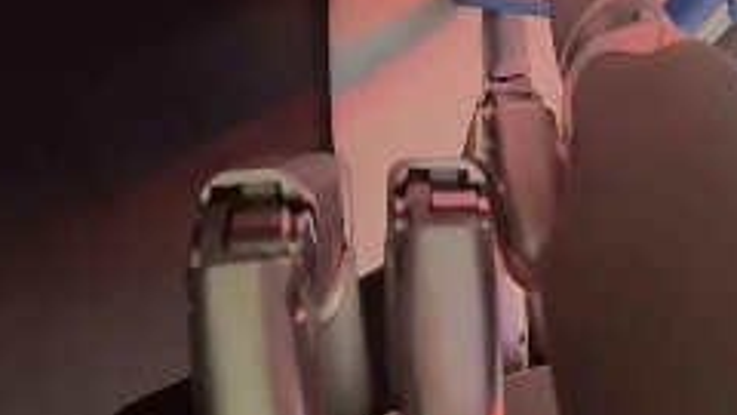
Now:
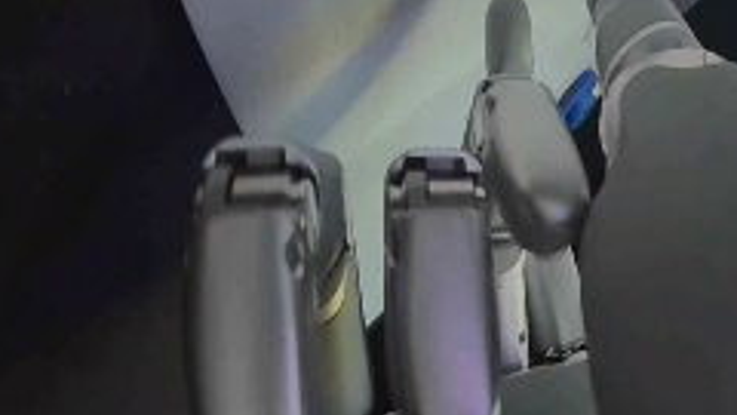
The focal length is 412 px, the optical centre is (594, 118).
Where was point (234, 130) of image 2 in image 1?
[326, 58]
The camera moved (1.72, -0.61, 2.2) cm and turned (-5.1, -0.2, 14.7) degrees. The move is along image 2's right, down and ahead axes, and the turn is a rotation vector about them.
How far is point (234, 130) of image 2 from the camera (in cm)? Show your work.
Match in image 1: (326, 58)
Lens distortion: too large to triangulate
Depth ≈ 9.4 cm
